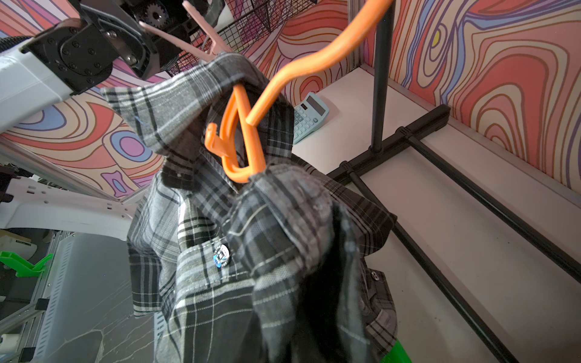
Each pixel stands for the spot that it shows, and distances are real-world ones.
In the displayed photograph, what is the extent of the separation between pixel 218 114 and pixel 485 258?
18.82 inches

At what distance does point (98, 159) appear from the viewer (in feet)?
2.100

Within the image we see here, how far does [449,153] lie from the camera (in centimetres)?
46.3

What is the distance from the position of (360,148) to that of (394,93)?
0.705ft

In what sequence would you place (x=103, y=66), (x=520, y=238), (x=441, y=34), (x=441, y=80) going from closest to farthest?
1. (x=103, y=66)
2. (x=520, y=238)
3. (x=441, y=34)
4. (x=441, y=80)

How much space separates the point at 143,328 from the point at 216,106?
570 mm

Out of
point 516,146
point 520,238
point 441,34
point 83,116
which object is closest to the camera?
point 520,238

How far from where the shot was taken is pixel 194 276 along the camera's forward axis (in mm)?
109

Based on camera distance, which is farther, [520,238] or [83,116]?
[83,116]

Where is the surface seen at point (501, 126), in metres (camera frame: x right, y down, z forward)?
(0.480, -0.111, 0.440)

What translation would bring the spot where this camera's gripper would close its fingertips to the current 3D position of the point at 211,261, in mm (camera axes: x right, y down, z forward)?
(-43, -10, 18)

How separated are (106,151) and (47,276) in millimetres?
445

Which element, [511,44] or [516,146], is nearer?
[511,44]

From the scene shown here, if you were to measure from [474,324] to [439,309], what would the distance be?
43mm

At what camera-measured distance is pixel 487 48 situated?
1.317ft

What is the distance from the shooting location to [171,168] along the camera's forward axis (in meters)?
0.134

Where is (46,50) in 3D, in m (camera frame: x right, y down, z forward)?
(-0.264, -0.138, 0.229)

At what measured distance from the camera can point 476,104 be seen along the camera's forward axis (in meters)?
0.465

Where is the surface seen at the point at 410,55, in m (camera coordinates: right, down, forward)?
(0.358, -0.325, 0.560)

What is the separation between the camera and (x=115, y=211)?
0.396 m

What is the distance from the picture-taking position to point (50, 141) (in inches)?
22.07

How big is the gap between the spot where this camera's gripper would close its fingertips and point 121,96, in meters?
0.134

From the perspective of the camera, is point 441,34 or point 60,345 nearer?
point 441,34

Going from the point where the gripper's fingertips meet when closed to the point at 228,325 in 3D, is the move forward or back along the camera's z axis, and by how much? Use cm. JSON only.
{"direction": "back", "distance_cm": 1.7}

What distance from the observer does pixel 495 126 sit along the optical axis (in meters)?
0.449

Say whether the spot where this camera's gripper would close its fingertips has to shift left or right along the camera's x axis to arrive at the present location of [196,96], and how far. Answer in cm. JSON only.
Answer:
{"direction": "left", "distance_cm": 5.8}

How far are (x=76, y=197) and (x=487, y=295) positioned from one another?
27.89 inches
